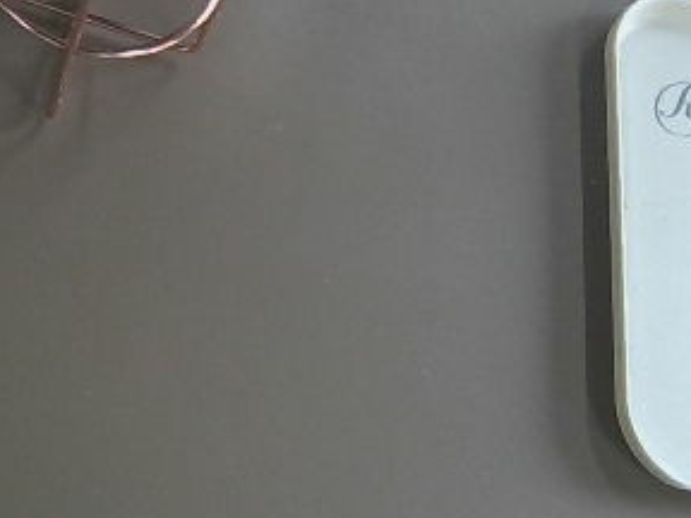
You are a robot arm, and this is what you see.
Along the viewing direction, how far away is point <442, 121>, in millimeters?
It's about 467 mm away.
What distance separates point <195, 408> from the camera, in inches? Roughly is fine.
16 in or so.
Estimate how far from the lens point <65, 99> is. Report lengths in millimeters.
Depth: 410 mm.
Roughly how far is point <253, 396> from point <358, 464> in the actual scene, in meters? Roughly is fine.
My estimate is 0.05 m.
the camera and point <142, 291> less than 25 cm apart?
No.
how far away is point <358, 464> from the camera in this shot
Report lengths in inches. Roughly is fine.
The depth is 16 in.
